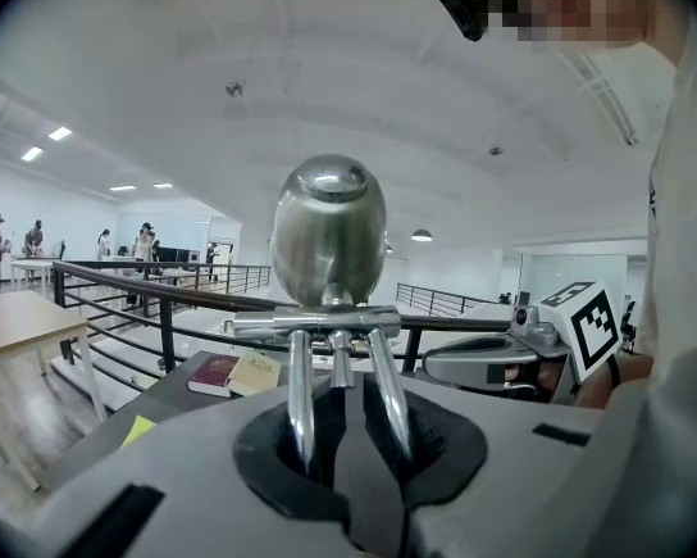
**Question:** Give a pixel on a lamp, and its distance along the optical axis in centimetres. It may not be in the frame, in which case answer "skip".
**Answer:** (422, 235), 452.7 centimetres

